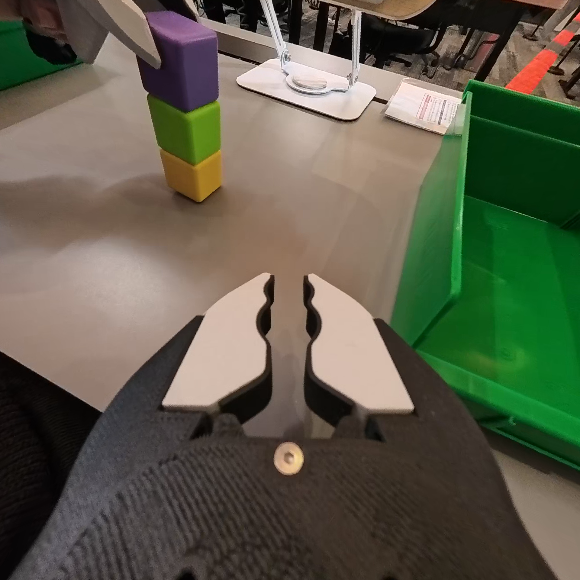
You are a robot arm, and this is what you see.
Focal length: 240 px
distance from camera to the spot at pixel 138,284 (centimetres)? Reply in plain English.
The depth of the spot at pixel 138,284 is 20.1cm.
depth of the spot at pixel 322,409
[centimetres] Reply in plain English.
By my estimate, the spot at pixel 322,409 is 7.4cm from the camera.
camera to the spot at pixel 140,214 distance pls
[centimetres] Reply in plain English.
The range from the camera to the spot at pixel 140,214 is 24.2cm.
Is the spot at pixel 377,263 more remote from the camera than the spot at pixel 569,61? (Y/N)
N.
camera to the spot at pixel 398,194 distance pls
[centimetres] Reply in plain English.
The distance from the camera to the spot at pixel 398,194 is 30.3cm.
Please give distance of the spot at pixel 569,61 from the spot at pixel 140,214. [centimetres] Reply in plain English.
A straight line from the spot at pixel 569,61 to the spot at pixel 140,214 would be 599.8cm long.
